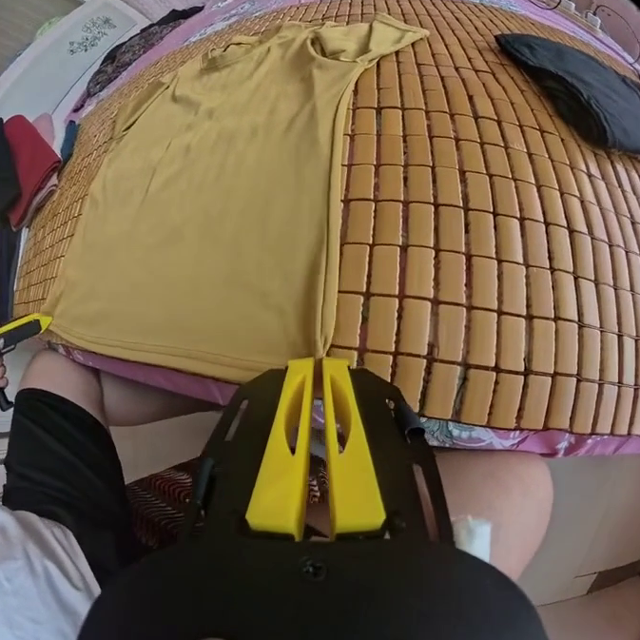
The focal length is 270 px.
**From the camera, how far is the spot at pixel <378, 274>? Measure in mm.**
around 208 mm

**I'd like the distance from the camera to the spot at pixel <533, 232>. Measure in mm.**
around 181 mm

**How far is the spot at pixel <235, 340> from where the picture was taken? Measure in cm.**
around 23.1 cm

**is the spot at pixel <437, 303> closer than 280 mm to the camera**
yes

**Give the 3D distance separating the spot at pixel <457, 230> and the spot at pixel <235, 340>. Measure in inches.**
around 8.3 in

